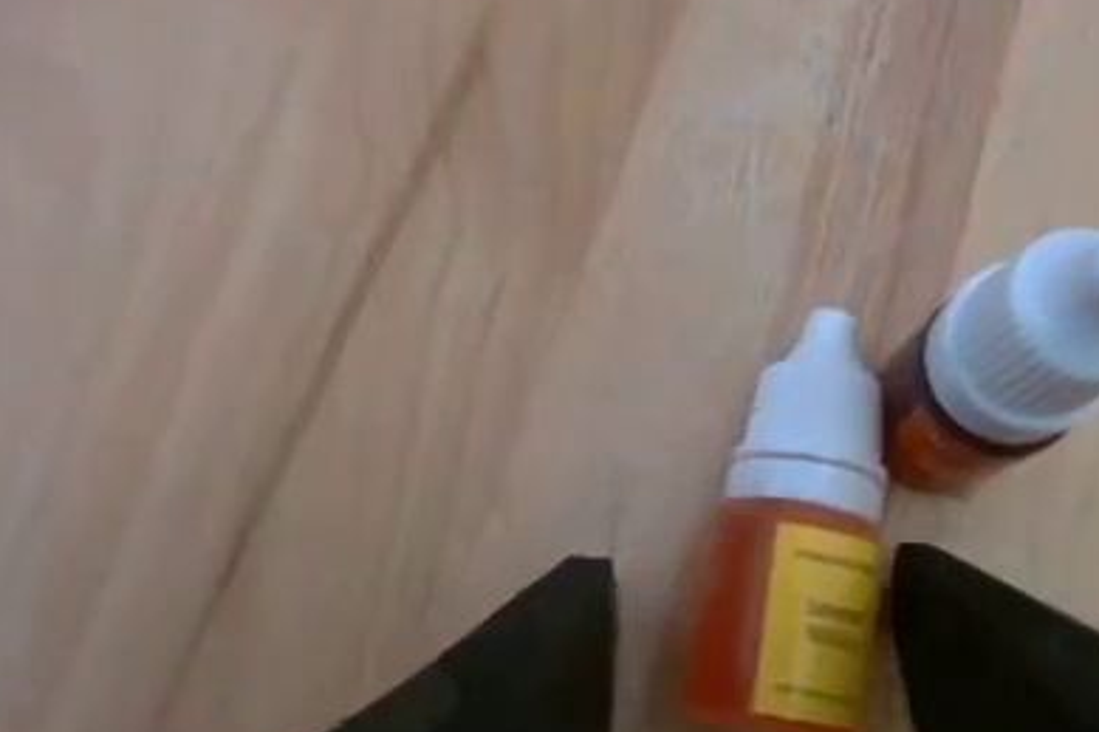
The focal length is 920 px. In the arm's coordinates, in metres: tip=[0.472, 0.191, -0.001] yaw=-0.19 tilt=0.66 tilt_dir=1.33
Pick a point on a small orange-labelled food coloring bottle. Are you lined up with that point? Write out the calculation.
Small orange-labelled food coloring bottle: at (786, 583)
Going straight down, the gripper lands at: (757, 577)
Error right in the picture ~ 0.001 m
Error up in the picture ~ -0.003 m
Picture right, in the arm's axes = (cos(yaw), sin(yaw)) = (cos(-0.19), sin(-0.19)) = (0.982, -0.189)
Picture up, in the arm's axes = (-sin(yaw), cos(yaw)) = (0.189, 0.982)
Move = error right * picture right + error up * picture up = 0.001 * (0.982, -0.189) + (-0.003) * (0.189, 0.982) = (0.000, -0.003) m
Target = tip + move = (0.472, 0.191) + (0.000, -0.003) = (0.472, 0.188) m
Distance to move = sqrt(0.000**2 + (-0.003)**2) = 0.003 m
Lined up (within 0.02 m)? 0.003 < 0.02, so yes
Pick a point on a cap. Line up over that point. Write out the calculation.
Cap: at (806, 459)
Going straight down, the gripper lands at: (757, 577)
Error right in the picture ~ 0.003 m
Error up in the picture ~ 0.011 m
Picture right, in the arm's axes = (cos(yaw), sin(yaw)) = (cos(-0.19), sin(-0.19)) = (0.982, -0.189)
Picture up, in the arm's axes = (-sin(yaw), cos(yaw)) = (0.189, 0.982)
Move = error right * picture right + error up * picture up = 0.003 * (0.982, -0.189) + 0.011 * (0.189, 0.982) = (0.005, 0.010) m
Target = tip + move = (0.472, 0.191) + (0.005, 0.010) = (0.477, 0.201) m
Distance to move = sqrt(0.005**2 + 0.010**2) = 0.011 m
Lined up before moving (within 0.02 m)? 0.011 < 0.02, so yes
